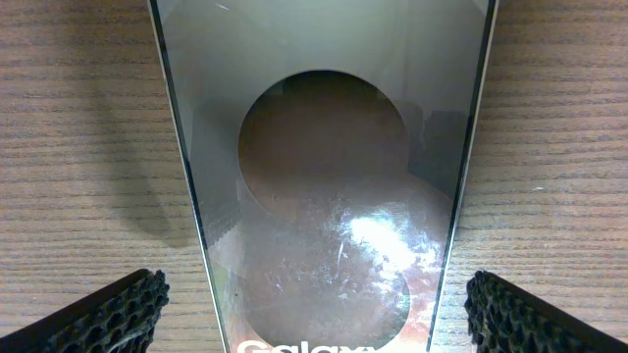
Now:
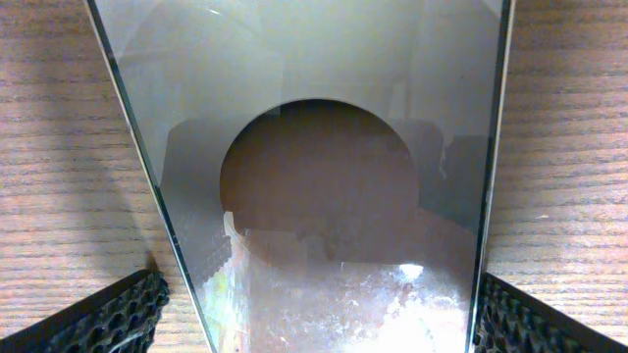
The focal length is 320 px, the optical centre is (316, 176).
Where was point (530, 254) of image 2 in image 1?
[526, 222]
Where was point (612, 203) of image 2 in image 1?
[597, 177]
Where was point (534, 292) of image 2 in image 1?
[528, 256]
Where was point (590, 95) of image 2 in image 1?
[580, 83]
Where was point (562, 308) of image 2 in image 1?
[551, 270]
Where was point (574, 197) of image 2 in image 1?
[565, 172]
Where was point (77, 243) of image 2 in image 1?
[131, 207]
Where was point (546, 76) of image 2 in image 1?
[544, 67]
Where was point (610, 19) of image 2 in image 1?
[599, 19]
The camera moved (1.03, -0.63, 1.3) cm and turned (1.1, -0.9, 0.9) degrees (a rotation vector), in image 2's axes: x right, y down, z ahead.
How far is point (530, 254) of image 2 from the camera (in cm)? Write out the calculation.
Match in image 1: (526, 222)
Lens distortion: small
Without the rotation = (526, 222) rotated by (-1.1, 0.9, -0.9) degrees = (535, 225)
Parallax in y = 225 - 254 = -29 px
Pixels from centre = 225 - 176 = 49 px
Depth = (focal length * move down - pixels from centre * move ahead) / parallax = (320 * (-0.63) - 49 * 1.3) / (-29) = (-201.6 - 63.7) / (-29) = -265.3 / (-29) = 9.1 cm
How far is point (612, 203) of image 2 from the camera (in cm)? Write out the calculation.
Match in image 1: (597, 177)
Lens distortion: small
Without the rotation = (597, 177) rotated by (-1.1, 0.9, -0.9) degrees = (606, 179)
Parallax in y = 179 - 203 = -24 px
Pixels from centre = 179 - 176 = 3 px
Depth = (focal length * move down - pixels from centre * move ahead) / parallax = (320 * (-0.63) - 3 * 1.3) / (-24) = (-201.6 - 3.9) / (-24) = -205.5 / (-24) = 8.6 cm
